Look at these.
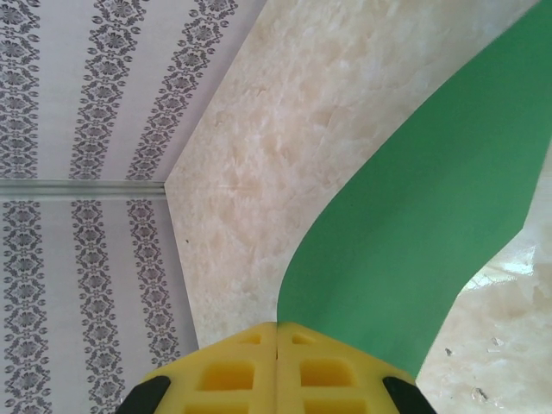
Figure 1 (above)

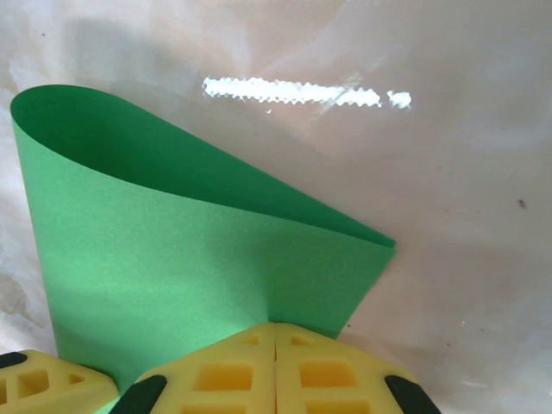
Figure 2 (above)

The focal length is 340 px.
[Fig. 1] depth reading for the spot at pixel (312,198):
48 cm
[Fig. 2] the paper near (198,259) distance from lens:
9 cm
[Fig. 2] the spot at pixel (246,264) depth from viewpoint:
8 cm
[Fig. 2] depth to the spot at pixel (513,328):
6 cm
